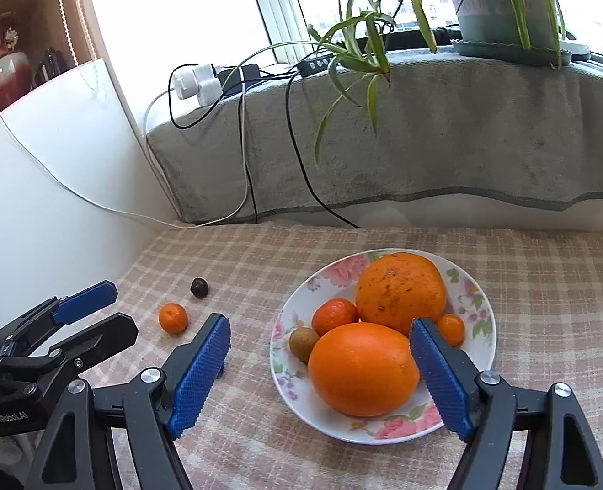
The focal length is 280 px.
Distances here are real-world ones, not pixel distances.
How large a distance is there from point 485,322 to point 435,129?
0.657 ft

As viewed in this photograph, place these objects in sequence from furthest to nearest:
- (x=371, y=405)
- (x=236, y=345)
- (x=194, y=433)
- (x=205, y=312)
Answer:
(x=205, y=312)
(x=236, y=345)
(x=194, y=433)
(x=371, y=405)

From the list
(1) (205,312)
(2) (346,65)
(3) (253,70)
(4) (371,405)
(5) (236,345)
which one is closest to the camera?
(4) (371,405)

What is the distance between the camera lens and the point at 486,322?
17.3 centimetres

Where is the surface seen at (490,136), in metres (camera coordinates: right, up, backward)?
(0.191, 0.111, -0.224)

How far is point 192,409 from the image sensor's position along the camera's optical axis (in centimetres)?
7.1

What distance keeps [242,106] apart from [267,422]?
35.6cm

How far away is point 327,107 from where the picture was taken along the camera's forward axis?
0.293 metres

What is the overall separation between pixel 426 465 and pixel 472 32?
388 mm

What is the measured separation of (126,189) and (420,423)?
22.29 inches

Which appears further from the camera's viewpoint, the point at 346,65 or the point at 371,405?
the point at 346,65

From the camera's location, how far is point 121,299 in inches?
16.06

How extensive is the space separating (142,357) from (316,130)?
1.159ft

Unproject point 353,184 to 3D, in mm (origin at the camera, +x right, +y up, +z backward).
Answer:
(66, 77, -348)

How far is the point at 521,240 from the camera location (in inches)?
9.88

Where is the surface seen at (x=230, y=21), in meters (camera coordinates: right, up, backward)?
(-0.246, 0.731, -0.685)

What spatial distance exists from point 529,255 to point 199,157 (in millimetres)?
483

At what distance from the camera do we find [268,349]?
0.852 ft

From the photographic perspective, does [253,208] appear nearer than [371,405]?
No

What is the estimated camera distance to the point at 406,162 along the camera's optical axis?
0.298m

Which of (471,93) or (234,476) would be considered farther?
(471,93)

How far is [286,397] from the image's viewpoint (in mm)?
182

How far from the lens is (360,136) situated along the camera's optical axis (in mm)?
301
